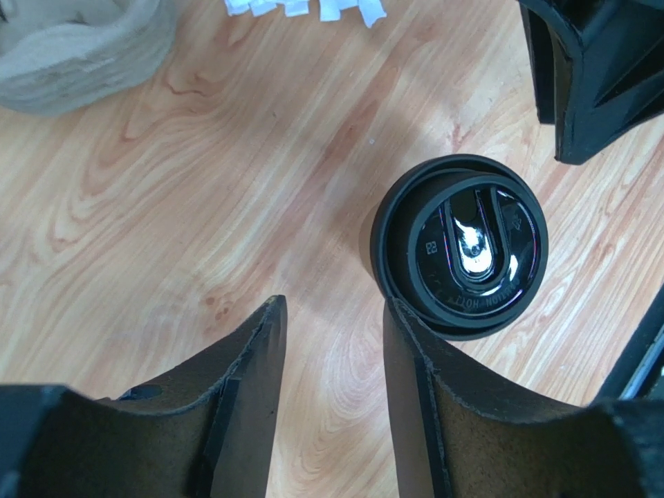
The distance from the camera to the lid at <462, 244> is 19.9 centimetres.
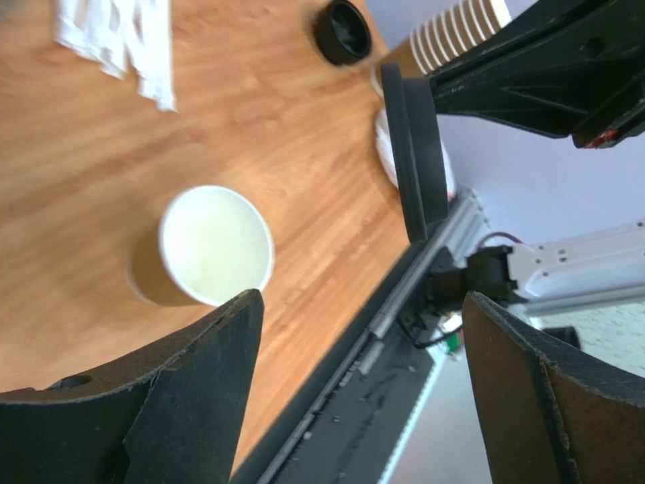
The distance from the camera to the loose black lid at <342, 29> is 62.6 centimetres.
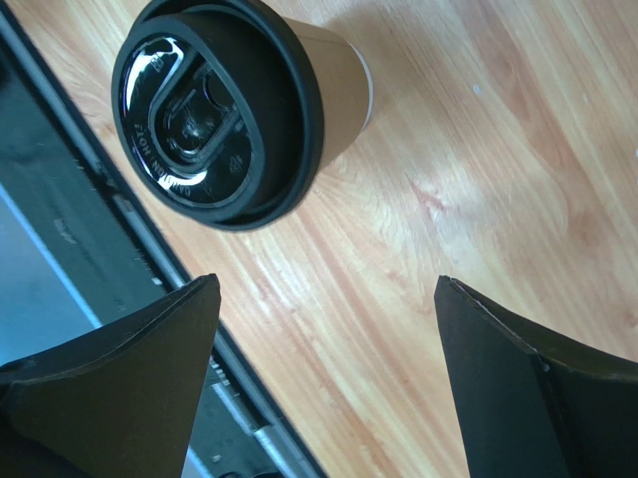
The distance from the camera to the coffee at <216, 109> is 14.3 centimetres.
